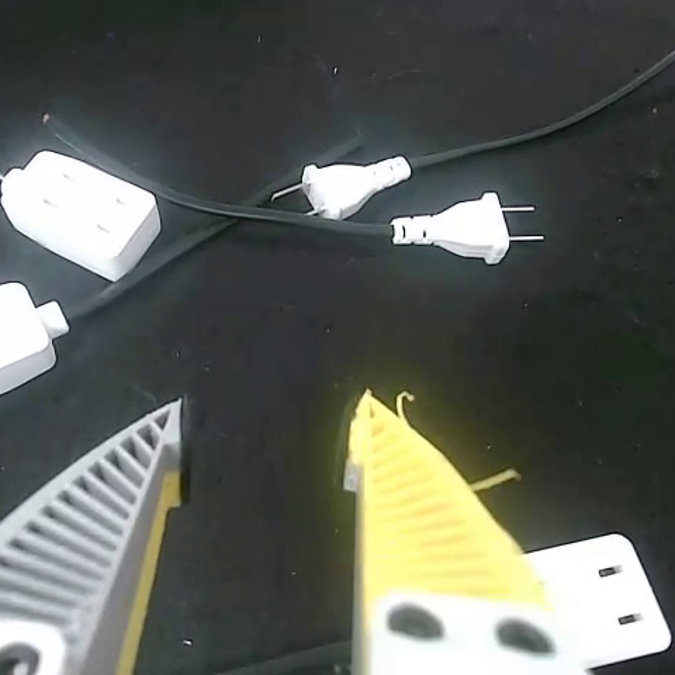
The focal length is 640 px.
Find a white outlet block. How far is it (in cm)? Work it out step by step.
Pixel: (80, 210)
Endpoints: (2, 176), (149, 245)
Apparent size = sqrt((149 - 2)^2 + (245 - 176)^2) = 162 px
Actual size: about 5.7 cm
Depth = focal length * actual size / apparent size = 640 * 5.7 / 162 = 22.5 cm
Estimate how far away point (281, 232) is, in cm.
23.4
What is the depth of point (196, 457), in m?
0.20
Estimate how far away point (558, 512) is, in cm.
19.1
